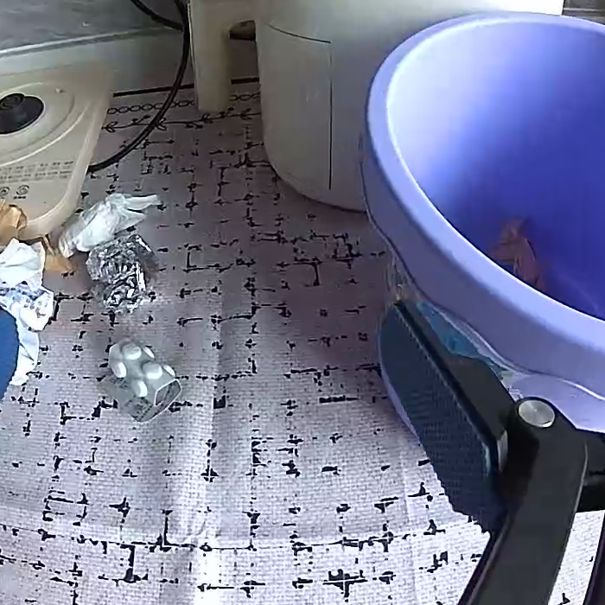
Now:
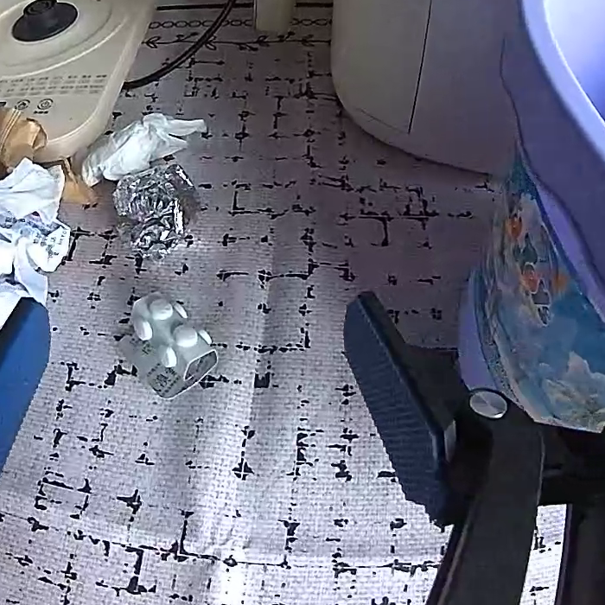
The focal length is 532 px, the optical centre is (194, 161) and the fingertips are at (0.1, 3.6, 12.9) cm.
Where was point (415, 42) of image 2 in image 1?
[323, 118]
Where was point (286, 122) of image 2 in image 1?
[228, 189]
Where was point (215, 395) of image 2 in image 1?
[182, 417]
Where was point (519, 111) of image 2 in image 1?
[366, 189]
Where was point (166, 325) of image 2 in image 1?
[136, 363]
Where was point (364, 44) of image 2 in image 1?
[283, 123]
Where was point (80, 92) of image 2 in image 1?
[52, 177]
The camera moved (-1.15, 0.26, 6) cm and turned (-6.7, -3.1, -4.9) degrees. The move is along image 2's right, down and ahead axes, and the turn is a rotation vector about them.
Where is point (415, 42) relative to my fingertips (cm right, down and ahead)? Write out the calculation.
In image 1: (323, 118)
Lens distortion: too large to triangulate
Estimated depth ≈ 24.4 cm
Right of the camera ≈ 11.0 cm
Down from the camera ≈ -5.9 cm
Offset = (right, down, depth) - fingertips = (11.0, -5.9, 24.4) - (0.1, 3.6, 12.9) = (10.9, -9.5, 11.5) cm
If I closed now, would that point be between the fingertips? no
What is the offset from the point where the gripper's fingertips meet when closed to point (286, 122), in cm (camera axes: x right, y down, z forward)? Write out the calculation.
In image 1: (228, 189)
Lens distortion: small
Without the rotation = (228, 189) rotated by (6.7, 3.1, 4.9) degrees = (257, 131)
Parallax in x = 257 - 286 = -29 px
Pixels from centre = 257 - 194 = 63 px
Depth = (focal length × move right - pixels from centre × move ahead) / parallax = (532 × (-1.15) - 63 × 6) / (-29) = (-611.8 - 378) / (-29) = -989.8 / (-29) = 34.1 cm
Right of the camera = (x - centre x) × depth / focal length = (286 - 194) × 34.1 / 532 = 5.9 cm
Down from the camera = (y - centre y) × depth / focal length = (122 - 161) × 34.1 / 532 = -2.5 cm
Offset = (right, down, depth) - fingertips = (5.9, -2.5, 34.1) - (0.1, 3.6, 12.9) = (5.8, -6.1, 21.2) cm
If I closed now, would that point be between the fingertips? no
